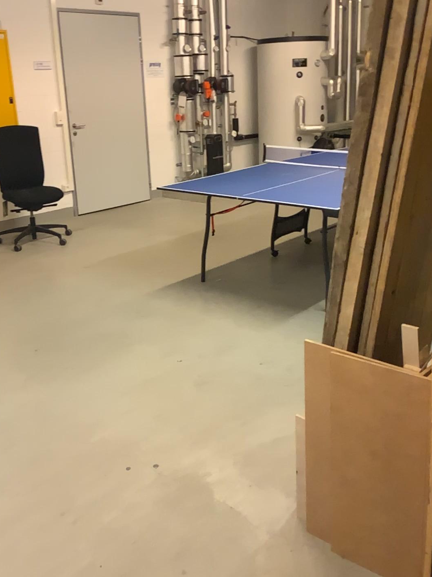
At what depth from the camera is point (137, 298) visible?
4.59 metres

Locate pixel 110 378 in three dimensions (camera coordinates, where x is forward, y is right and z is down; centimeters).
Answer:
(344, -56, 47)

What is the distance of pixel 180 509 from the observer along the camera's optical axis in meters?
2.40

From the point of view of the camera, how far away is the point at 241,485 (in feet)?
8.28

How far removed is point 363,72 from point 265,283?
3.10 metres

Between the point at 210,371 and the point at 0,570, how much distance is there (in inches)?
60.4

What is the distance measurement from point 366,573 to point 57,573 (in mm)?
975

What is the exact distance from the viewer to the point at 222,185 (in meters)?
4.67

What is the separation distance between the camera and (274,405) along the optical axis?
10.2 ft

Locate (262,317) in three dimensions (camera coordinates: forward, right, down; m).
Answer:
(4.19, 0.30, 0.18)

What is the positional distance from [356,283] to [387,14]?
0.79m

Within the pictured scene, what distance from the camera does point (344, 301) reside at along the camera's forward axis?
2.06 m

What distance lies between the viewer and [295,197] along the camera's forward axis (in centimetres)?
426

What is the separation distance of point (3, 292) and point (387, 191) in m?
3.56

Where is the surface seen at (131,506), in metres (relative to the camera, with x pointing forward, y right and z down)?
(2.44, -0.31, 0.80)

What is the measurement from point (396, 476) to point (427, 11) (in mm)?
1317

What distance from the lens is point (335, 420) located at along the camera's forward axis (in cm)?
209

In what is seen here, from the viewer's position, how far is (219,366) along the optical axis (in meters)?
3.53
